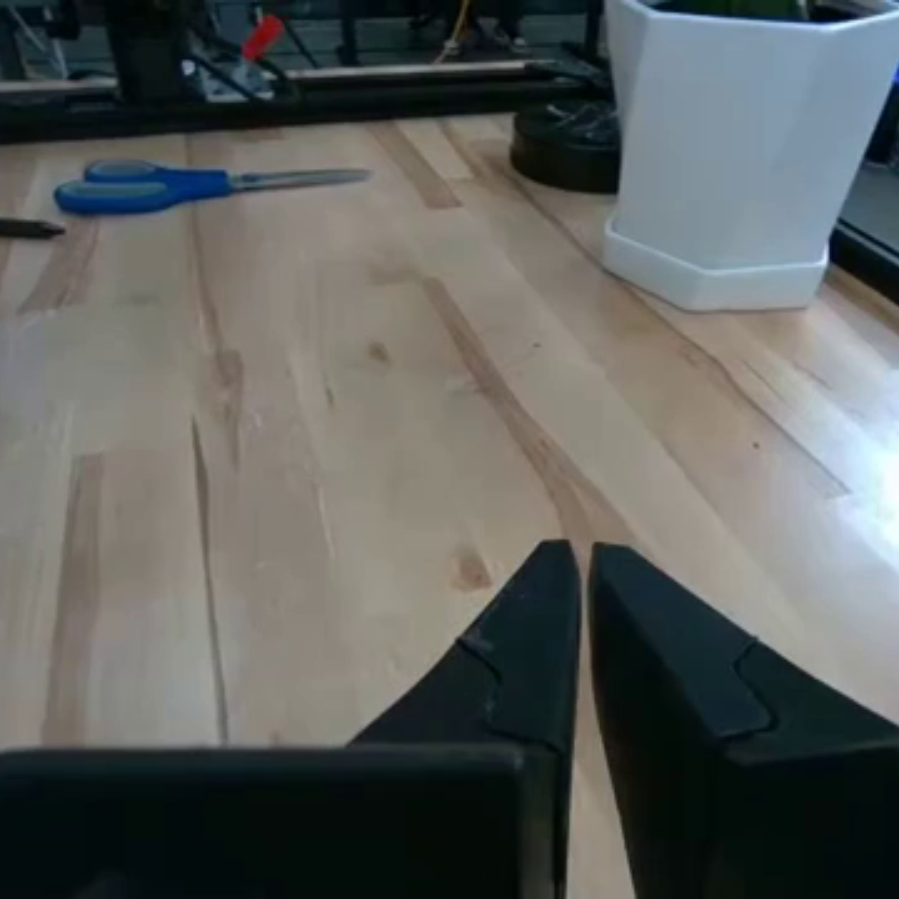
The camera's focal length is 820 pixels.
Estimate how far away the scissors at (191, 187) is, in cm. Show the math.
True size ~ 15.0 cm
Edges: (58, 187), (308, 187)
Apparent size = 308 - 58 = 250 px
Depth = focal length * true size / apparent size = 820 * 15.0 / 250 = 49.2 cm
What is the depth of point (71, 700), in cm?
21.9
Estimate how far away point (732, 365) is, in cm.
37.6
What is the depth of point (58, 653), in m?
0.232
